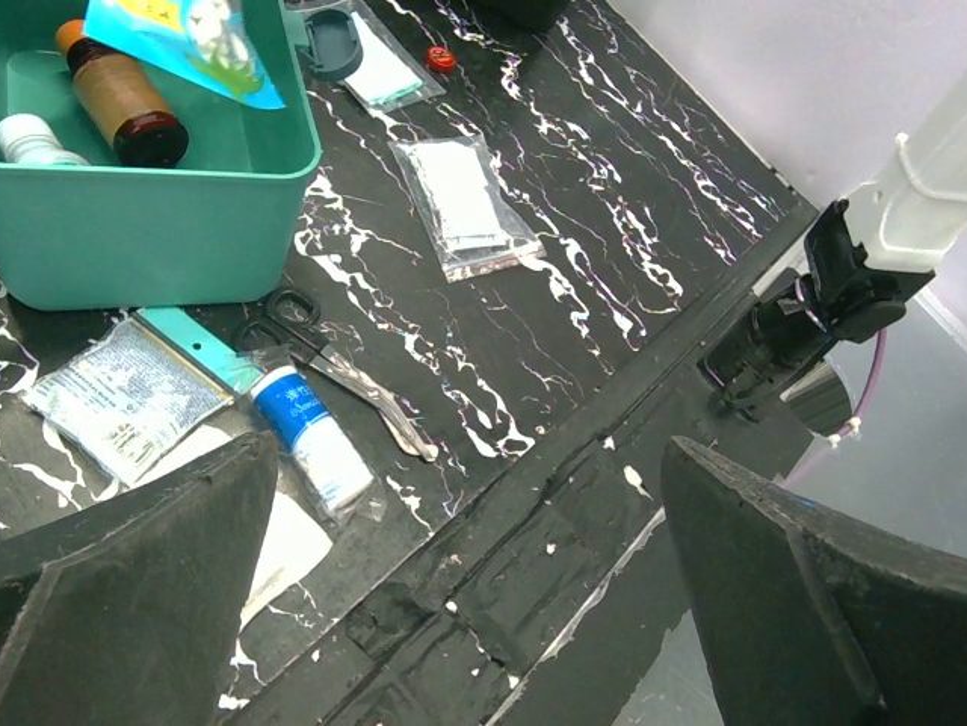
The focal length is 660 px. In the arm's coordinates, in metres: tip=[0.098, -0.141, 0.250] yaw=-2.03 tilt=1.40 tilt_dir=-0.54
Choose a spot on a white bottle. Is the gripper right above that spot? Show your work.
White bottle: pixel (289, 407)
Spot straight below the gripper: (286, 608)
Error right in the picture ≈ -0.017 m
Error up in the picture ≈ 0.101 m
Picture right, in the arm's axes = (cos(yaw), sin(yaw)) = (cos(-2.03), sin(-2.03)) = (-0.443, -0.896)
Picture up, in the arm's axes = (-sin(yaw), cos(yaw)) = (0.896, -0.443)
Move = error right × picture right + error up × picture up = -0.017 × (-0.443, -0.896) + 0.101 × (0.896, -0.443) = (0.098, -0.030) m
Goal = tip + move = (0.098, -0.141) + (0.098, -0.030) = (0.196, -0.171) m
Length of the move = √(0.098² + (-0.030)²) = 0.102 m
Lined up (within 0.02 m)? 0.102 ≥ 0.02, so no
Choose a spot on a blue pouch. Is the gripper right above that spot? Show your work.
Blue pouch: pixel (183, 37)
Spot straight below the gripper: (286, 608)
Error right in the picture ≈ -0.101 m
Error up in the picture ≈ 0.208 m
Picture right, in the arm's axes = (cos(yaw), sin(yaw)) = (cos(-2.03), sin(-2.03)) = (-0.443, -0.896)
Picture up, in the arm's axes = (-sin(yaw), cos(yaw)) = (0.896, -0.443)
Move = error right × picture right + error up × picture up = -0.101 × (-0.443, -0.896) + 0.208 × (0.896, -0.443) = (0.231, -0.002) m
Goal = tip + move = (0.098, -0.141) + (0.231, -0.002) = (0.329, -0.143) m
Length of the move = √(0.231² + (-0.002)²) = 0.231 m
Lined up (within 0.02 m)? 0.231 ≥ 0.02, so no
